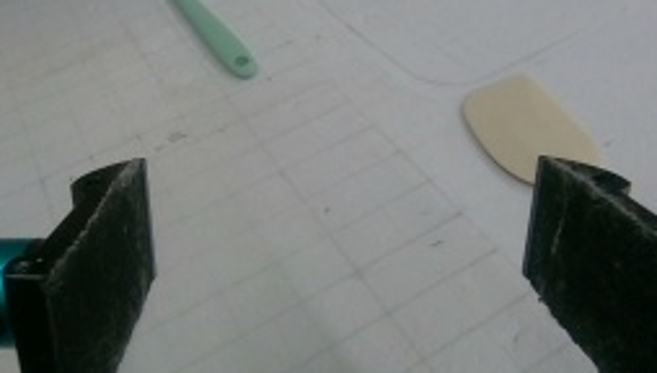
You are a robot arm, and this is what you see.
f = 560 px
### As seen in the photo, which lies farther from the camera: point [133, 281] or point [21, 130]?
Point [21, 130].

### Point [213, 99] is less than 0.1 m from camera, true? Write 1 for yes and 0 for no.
0

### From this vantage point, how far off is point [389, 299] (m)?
Approximately 0.200 m.

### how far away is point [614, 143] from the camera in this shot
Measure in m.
Approximately 0.239 m.

